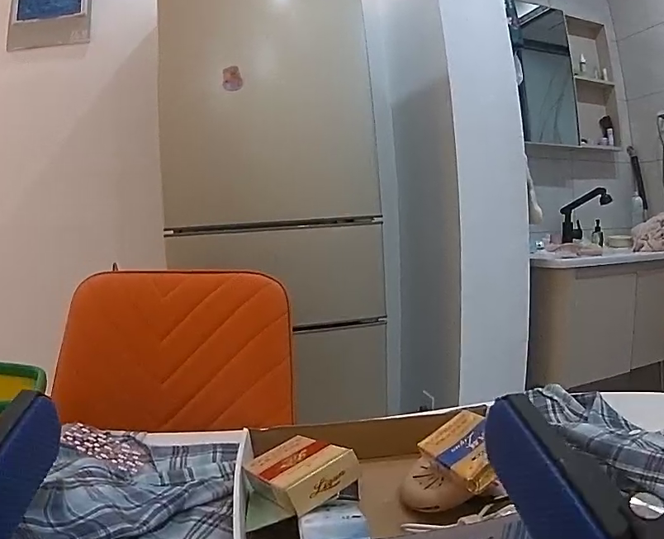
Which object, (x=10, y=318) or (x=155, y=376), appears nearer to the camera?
(x=155, y=376)

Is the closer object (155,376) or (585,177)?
(155,376)

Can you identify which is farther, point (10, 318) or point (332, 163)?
point (10, 318)

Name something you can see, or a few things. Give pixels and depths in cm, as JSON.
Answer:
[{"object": "blue-and-gold packet", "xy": [462, 445], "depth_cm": 36.4}, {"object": "orange chair", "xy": [181, 350], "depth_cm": 62.8}, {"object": "red-and-gold packet", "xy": [302, 471], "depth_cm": 32.3}]

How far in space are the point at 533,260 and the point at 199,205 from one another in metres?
1.031

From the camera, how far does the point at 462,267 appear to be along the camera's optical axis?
4.469ft

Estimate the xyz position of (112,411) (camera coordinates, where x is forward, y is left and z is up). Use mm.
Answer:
(629, 295, -198)

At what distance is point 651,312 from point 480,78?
1.026 metres

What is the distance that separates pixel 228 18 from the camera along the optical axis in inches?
43.01

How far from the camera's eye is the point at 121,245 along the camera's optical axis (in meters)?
1.537

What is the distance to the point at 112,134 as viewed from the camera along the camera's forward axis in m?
1.505

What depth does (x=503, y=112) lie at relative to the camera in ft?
4.475

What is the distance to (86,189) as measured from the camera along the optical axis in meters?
1.497

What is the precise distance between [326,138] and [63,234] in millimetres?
940

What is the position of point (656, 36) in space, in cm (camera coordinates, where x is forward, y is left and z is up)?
(173.1, -147.4, 98.5)

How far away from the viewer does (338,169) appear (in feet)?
3.882

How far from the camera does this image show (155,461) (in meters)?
0.447

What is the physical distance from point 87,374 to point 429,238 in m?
1.132
